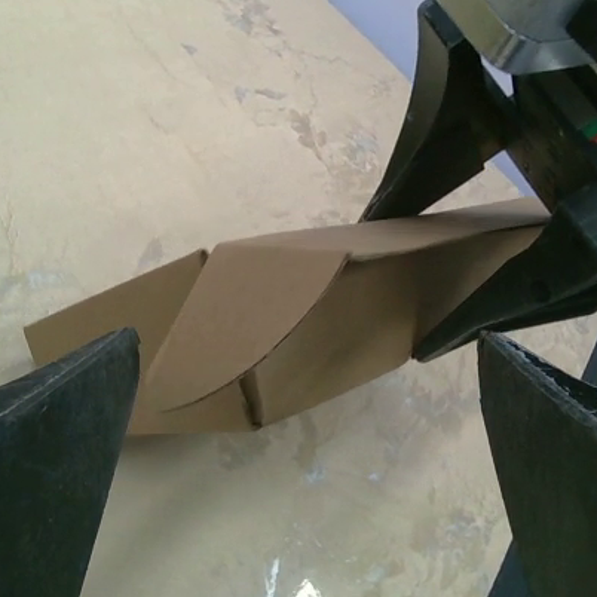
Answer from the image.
is the cardboard @ 260,328 more right than the gripper fingers
Answer: Nope.
how far forward along the approach axis is the cardboard @ 260,328 relative to the finger tips
Round it. Spell it out.
Answer: One centimetre.
